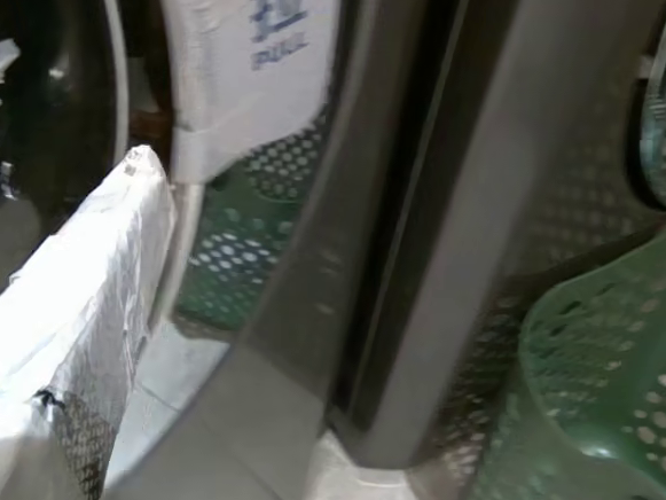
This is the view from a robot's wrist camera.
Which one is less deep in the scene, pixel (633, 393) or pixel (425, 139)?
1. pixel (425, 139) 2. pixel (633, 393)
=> 1.
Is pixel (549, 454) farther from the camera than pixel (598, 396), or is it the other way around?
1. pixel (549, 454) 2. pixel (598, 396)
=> 2.
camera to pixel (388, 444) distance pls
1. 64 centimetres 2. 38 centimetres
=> 1.
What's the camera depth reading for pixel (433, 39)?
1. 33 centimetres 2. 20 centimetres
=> 1.
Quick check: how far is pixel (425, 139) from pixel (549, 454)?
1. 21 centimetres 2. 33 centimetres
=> 1.
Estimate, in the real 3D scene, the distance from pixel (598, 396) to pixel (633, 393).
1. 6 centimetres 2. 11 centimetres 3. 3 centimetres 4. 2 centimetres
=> 3.
